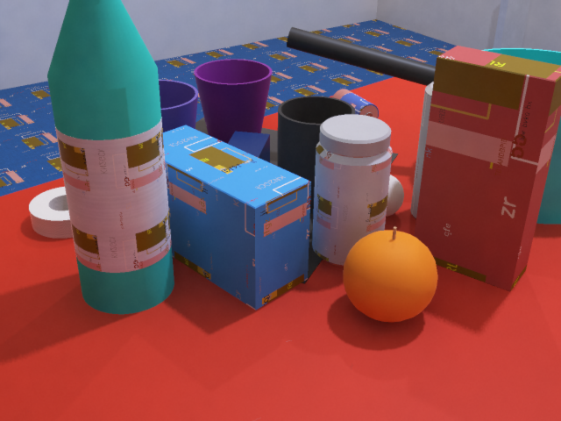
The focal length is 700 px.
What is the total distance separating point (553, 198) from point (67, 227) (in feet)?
1.499

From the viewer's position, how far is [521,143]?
1.729 feet

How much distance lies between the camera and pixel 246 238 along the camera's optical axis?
53.1 centimetres

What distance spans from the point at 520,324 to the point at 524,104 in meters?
0.171

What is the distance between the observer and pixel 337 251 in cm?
59.9

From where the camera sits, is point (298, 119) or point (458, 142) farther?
point (298, 119)

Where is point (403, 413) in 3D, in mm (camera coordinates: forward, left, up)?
(466, -82, -135)

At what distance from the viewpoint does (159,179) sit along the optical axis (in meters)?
0.523

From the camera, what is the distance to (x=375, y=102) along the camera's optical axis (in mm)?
962

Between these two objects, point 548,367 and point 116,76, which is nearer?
point 116,76

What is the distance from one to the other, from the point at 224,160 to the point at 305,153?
0.108m

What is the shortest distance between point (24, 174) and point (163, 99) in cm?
168.4

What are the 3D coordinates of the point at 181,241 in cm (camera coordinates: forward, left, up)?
(60.1, 8.5, -2.7)

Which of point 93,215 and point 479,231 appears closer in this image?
point 93,215

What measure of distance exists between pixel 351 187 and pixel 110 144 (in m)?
0.195

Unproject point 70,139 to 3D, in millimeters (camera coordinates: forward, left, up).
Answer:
(485, 145, 49)

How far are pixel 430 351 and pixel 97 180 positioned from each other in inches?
10.74

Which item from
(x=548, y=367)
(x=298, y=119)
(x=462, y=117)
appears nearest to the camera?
(x=548, y=367)

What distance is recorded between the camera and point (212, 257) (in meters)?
0.575

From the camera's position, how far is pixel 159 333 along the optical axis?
53.4cm

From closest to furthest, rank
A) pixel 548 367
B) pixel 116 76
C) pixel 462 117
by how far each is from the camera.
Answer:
1. pixel 116 76
2. pixel 548 367
3. pixel 462 117

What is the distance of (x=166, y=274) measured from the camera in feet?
1.848

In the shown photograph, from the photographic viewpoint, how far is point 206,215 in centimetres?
55.9
